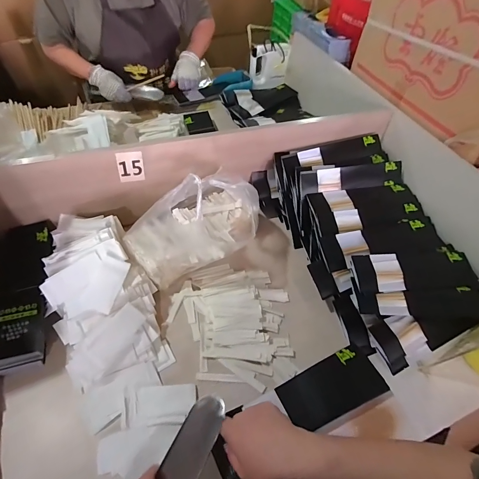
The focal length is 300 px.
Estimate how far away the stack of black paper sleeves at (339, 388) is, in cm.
50.2
